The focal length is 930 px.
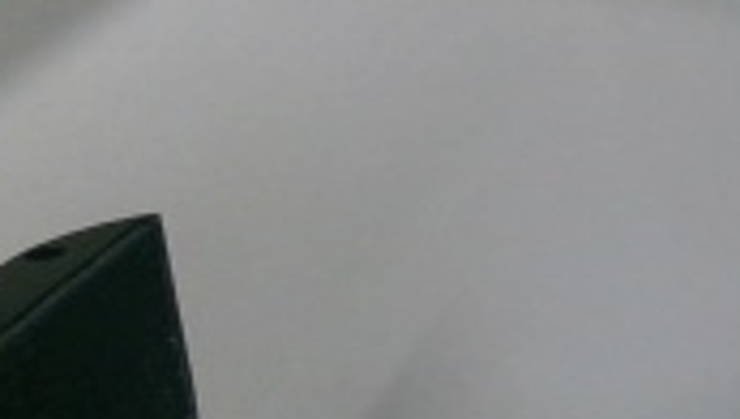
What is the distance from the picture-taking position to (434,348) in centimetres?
13.6

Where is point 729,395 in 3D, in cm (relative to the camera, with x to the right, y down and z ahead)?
(5.1, 2.6, 12.4)

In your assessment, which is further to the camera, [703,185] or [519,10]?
[519,10]

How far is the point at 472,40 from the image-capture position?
0.171 meters

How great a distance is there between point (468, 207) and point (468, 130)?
0.016 metres

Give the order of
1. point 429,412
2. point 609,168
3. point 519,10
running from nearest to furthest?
1. point 429,412
2. point 609,168
3. point 519,10

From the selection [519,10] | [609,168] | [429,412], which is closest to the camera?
[429,412]

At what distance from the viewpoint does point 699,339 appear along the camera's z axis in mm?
130

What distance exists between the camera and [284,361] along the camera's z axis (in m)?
0.139

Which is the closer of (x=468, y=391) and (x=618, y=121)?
(x=468, y=391)

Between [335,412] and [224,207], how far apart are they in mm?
41

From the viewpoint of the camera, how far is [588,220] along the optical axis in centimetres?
14.5

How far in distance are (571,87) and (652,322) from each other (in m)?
0.049

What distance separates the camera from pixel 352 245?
0.149 m

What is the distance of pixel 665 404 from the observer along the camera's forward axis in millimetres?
125

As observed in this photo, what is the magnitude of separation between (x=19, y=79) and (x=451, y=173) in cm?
7.8

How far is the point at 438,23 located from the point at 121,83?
5.6cm

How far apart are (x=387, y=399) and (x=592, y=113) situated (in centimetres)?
6.2

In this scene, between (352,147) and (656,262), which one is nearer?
(656,262)

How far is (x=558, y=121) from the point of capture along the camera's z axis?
158mm

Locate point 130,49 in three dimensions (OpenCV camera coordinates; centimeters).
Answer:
(-4.1, -2.8, 18.0)

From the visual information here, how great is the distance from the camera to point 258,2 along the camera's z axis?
0.602 feet

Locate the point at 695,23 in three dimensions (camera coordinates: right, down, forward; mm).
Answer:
(60, -35, 168)
